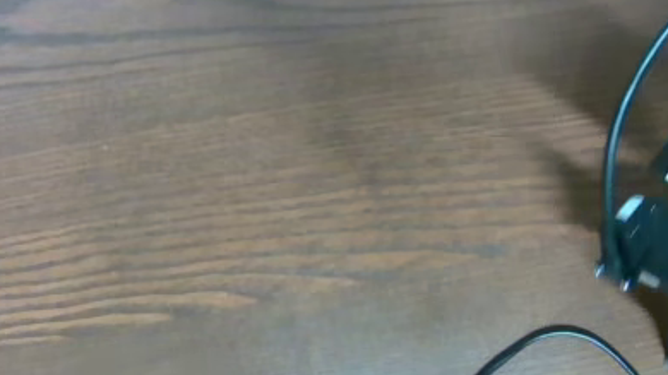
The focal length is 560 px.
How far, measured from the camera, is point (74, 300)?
413mm

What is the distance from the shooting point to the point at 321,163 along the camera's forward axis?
1.370ft

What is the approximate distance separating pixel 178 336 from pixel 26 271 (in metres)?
0.12

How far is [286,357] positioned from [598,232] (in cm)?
24.0

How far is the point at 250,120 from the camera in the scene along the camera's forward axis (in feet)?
1.42

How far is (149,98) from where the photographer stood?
17.51 inches

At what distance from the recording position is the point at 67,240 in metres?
0.42

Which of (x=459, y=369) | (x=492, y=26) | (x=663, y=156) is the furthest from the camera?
(x=492, y=26)

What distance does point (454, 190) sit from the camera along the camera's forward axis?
15.82 inches

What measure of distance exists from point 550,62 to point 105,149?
1.129 ft

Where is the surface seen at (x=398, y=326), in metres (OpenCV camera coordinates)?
(0.046, 0.097, 0.384)

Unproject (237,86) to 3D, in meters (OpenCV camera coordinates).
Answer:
(-0.072, -0.076, 0.440)

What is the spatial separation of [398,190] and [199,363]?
0.19 metres

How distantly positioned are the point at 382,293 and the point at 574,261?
0.14 m

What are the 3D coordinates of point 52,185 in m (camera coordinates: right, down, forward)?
(-0.207, 0.000, 0.436)

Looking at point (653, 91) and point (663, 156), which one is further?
point (653, 91)

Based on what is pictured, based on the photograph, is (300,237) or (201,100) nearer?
(300,237)

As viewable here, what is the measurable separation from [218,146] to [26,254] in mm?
158

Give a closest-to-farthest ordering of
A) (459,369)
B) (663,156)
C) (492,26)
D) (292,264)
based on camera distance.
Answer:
(663,156)
(459,369)
(292,264)
(492,26)

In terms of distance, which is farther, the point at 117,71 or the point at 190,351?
the point at 117,71

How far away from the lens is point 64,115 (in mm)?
449

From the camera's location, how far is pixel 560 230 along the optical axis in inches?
15.22

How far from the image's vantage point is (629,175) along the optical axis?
15.36 inches
